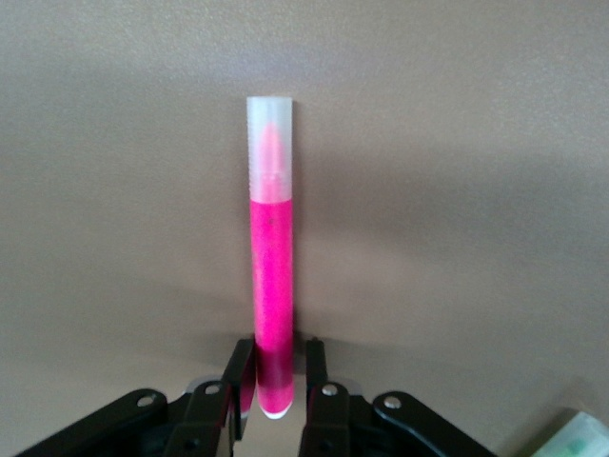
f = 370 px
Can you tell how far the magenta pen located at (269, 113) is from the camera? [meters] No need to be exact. About 0.12 m.
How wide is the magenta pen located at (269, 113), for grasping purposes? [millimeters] It measures about 14 mm.
